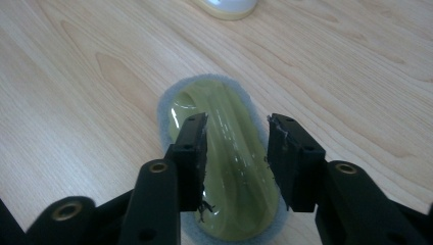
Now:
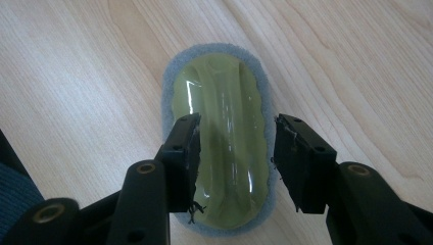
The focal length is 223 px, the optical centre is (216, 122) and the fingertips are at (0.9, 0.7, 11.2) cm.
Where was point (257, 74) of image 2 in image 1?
[239, 91]
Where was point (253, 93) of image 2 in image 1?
[241, 107]
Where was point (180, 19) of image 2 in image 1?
[163, 67]
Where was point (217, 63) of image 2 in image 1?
[204, 84]
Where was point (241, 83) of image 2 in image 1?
[229, 99]
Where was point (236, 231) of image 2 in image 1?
out of view
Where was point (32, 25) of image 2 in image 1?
[32, 95]
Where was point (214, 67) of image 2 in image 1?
[204, 87]
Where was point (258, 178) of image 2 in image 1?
[266, 183]
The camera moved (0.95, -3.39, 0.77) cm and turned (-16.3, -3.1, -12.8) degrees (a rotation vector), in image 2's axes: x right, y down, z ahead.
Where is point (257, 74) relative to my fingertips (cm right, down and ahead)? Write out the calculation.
Match in image 1: (239, 91)
Lens distortion: small
Corrected for the turn = (239, 91) rotated by (16.3, 3.1, 12.8) degrees = (268, 30)
Parallax in y = 30 - 74 = -44 px
Pixels from centre = 30 - 122 = -92 px
Depth = (focal length * move down - pixels from centre * move ahead) / parallax = (223 * (-3.39) - (-92) * 0.77) / (-44) = (-755.97 - (-70.84)) / (-44) = -685.13 / (-44) = 15.6 cm
Right of the camera = (x - centre x) * depth / focal length = (257 - 216) * 15.6 / 223 = 2.9 cm
Down from the camera = (y - centre y) * depth / focal length = (74 - 122) * 15.6 / 223 = -3.4 cm
From the fingertips = (right, down, depth) - fingertips = (2.9, -3.4, 15.6) - (0.9, 0.7, 11.2) = (2.0, -4.1, 4.4) cm
Is that point where the fingertips would close? no
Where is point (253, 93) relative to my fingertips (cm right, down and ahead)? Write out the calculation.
Match in image 1: (241, 107)
Lens distortion: small
Corrected for the turn = (241, 107) rotated by (16.3, 3.1, 12.8) degrees = (265, 48)
Parallax in y = 48 - 93 = -45 px
Pixels from centre = 48 - 122 = -74 px
Depth = (focal length * move down - pixels from centre * move ahead) / parallax = (223 * (-3.39) - (-74) * 0.77) / (-45) = (-755.97 - (-56.98)) / (-45) = -698.99 / (-45) = 15.5 cm
Right of the camera = (x - centre x) * depth / focal length = (253 - 216) * 15.5 / 223 = 2.6 cm
Down from the camera = (y - centre y) * depth / focal length = (93 - 122) * 15.5 / 223 = -2.0 cm
From the fingertips = (right, down, depth) - fingertips = (2.6, -2.0, 15.5) - (0.9, 0.7, 11.2) = (1.7, -2.7, 4.3) cm
Is that point where the fingertips would close? no
